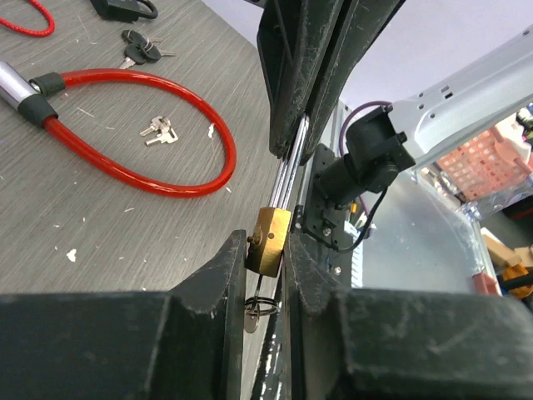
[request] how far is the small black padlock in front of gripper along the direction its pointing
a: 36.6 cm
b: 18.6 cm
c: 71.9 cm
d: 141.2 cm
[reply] a
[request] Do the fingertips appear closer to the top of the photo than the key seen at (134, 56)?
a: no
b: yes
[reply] a
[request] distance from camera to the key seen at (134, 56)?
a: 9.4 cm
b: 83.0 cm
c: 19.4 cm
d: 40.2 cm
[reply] d
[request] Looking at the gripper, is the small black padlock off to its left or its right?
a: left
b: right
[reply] a
